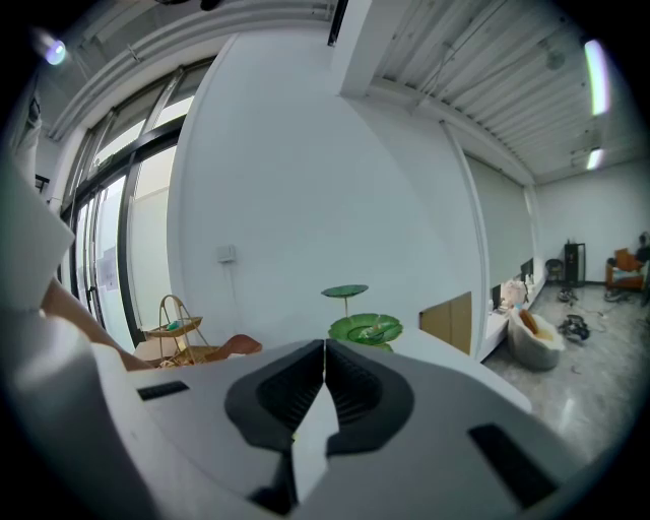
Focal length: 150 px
### Tell me how far it is between pixel (x=466, y=288) and pixel (x=340, y=124). [centimeters] Round it.
156 centimetres

### Tell me how far it is between pixel (x=284, y=321) and pixel (x=462, y=275). [centimeters] Round it.
133 centimetres

### Tell me how far it is between pixel (x=315, y=178) and pixel (x=428, y=190). [centimeters] Round it.
81 centimetres

### Verify: pixel (x=315, y=178) has smaller depth from the camera than pixel (x=466, y=288). Answer yes or no.
yes

### Guess how far pixel (x=329, y=218) is from the lens. [centimeters] Round it.
79 centimetres

